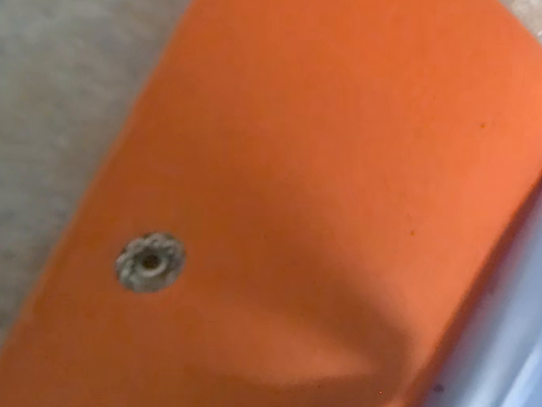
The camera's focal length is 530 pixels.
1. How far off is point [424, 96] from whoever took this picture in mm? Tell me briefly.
Point [424, 96] is at a depth of 81 mm.
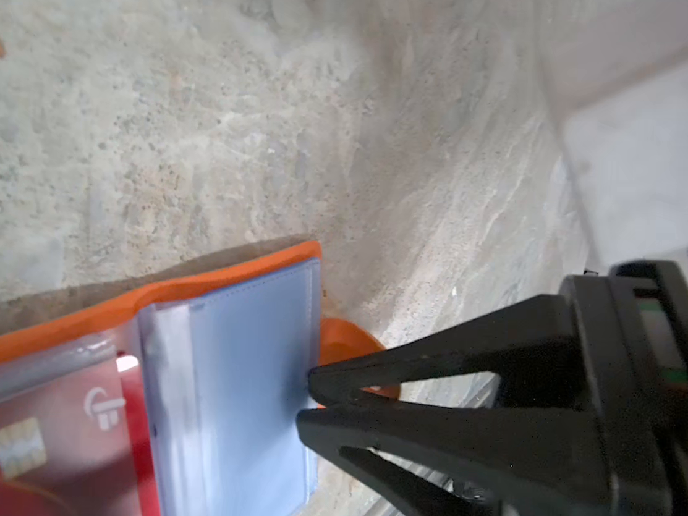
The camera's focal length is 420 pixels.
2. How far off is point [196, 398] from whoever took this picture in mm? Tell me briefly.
Point [196, 398] is at a depth of 106 mm.
